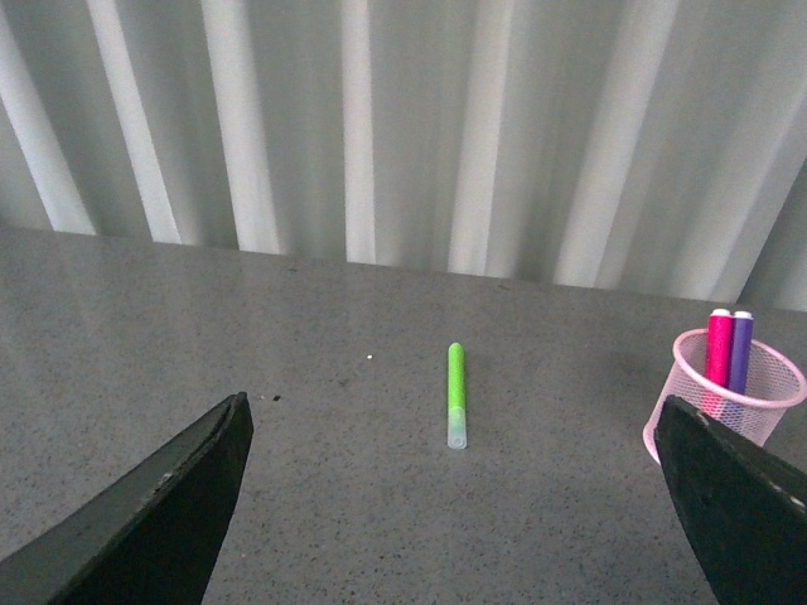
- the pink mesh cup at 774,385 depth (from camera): 0.39 m
